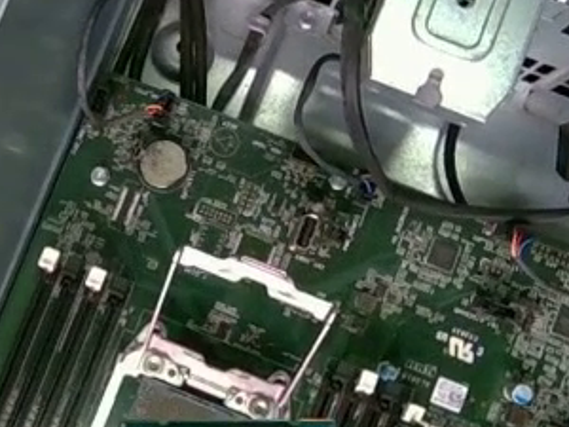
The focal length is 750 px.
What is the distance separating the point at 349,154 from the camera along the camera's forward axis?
1.095 feet

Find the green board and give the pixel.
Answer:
[429, 304]

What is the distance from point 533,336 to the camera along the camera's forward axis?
1.068ft

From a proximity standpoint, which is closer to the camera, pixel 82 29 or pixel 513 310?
pixel 82 29

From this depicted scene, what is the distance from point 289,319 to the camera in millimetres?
315

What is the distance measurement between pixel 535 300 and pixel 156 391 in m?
0.162

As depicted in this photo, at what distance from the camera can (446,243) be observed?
0.326 metres

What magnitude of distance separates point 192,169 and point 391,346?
111mm

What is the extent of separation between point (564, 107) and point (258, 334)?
169 millimetres

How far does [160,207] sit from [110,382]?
0.076m

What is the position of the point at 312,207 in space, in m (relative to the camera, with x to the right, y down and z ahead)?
(0.010, -0.002, 0.313)

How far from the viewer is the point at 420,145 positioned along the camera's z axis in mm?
342

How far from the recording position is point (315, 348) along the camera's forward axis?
0.314 m

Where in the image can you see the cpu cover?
(253, 278)

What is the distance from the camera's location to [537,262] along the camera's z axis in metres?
0.329

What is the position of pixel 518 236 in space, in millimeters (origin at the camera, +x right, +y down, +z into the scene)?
(91, 9, 311)

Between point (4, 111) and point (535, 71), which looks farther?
point (535, 71)

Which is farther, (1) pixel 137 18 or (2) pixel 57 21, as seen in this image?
(1) pixel 137 18

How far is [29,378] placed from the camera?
297mm
